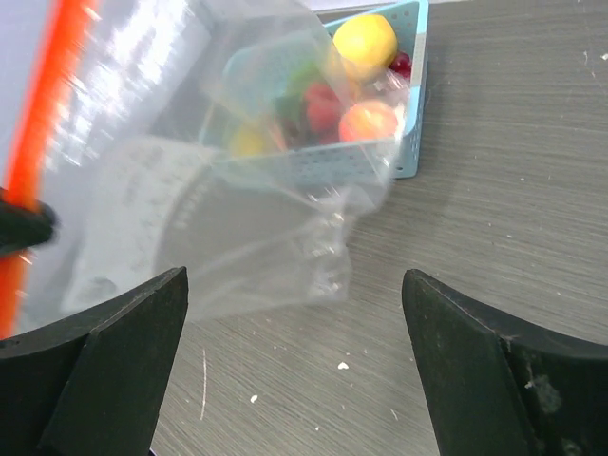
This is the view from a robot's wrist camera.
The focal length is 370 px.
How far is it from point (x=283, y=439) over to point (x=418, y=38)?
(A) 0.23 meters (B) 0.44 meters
(B)
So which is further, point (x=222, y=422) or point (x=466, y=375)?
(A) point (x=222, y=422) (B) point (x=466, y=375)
(A)
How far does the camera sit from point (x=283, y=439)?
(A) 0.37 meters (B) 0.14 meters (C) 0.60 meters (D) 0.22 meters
(A)
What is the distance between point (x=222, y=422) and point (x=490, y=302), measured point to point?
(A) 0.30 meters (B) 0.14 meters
(A)
